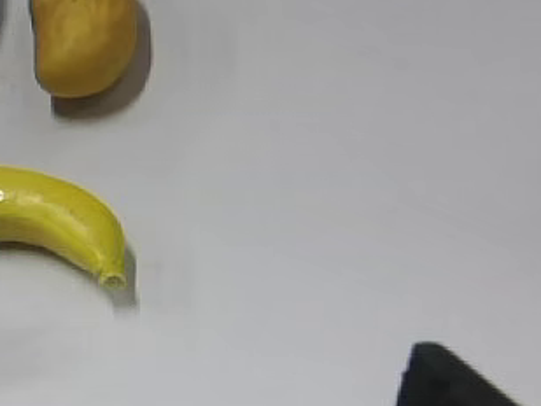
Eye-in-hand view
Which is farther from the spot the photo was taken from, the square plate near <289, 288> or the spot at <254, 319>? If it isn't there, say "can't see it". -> can't see it
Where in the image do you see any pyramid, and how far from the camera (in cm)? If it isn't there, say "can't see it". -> can't see it
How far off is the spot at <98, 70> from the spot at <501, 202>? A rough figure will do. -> 23 cm
